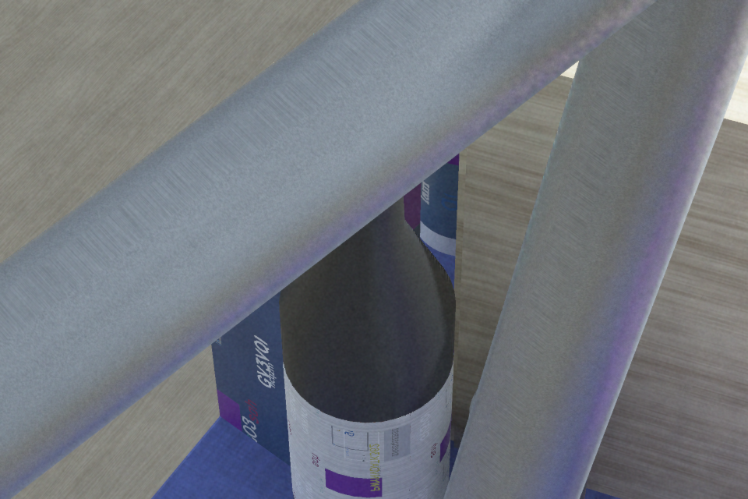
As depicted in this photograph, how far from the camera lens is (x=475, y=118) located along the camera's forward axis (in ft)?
1.732

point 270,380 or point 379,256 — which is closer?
point 379,256

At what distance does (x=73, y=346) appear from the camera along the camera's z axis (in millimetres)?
486

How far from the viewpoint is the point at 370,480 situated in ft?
3.032

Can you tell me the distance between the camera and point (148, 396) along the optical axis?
81.38 inches

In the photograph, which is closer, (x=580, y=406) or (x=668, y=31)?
(x=668, y=31)

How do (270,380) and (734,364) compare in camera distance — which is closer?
(734,364)

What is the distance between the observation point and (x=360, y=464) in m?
0.913

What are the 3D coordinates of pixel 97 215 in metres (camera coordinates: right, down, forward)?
(-0.068, -0.008, 0.500)

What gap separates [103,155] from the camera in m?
2.262

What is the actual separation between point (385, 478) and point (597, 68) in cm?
34.9

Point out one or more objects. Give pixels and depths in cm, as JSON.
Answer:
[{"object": "bottle", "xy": [370, 367], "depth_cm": 85.6}]

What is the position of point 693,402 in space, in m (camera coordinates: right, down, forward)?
(0.148, 0.071, 0.950)

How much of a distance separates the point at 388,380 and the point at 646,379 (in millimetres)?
148

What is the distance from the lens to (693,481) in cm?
100.0

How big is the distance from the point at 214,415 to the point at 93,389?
5.150 feet

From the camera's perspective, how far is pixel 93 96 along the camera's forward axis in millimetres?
2316

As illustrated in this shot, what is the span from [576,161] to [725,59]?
60 mm
